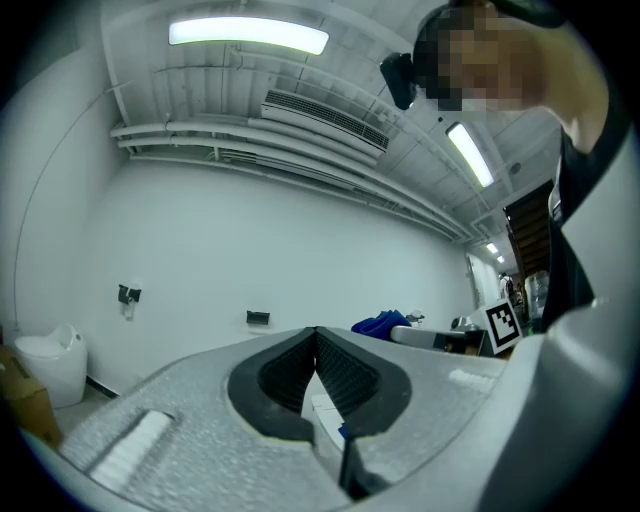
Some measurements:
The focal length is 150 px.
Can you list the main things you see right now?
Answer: I can see gripper jaws, a person with a blurred face, a blue cloth-like item, a black-and-white square marker, a white bin, a cardboard box, ceiling lights and pipes.
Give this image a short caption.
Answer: Fisheye gripper view of a white-walled room
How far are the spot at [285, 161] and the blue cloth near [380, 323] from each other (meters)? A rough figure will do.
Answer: Approx. 1.8m
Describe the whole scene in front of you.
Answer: This is a wide fisheye view of an indoor room with pale walls, exposed pipes and bright lights on the ceiling. Dark gripper jaws in a grey housing fill the lower part of the view, with a person leaning in at the upper right. A white bin and a cardboard box are at the lower left, and a blue item and a square patterned marker are to the right of the jaws.
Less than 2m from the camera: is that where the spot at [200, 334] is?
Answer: Yes
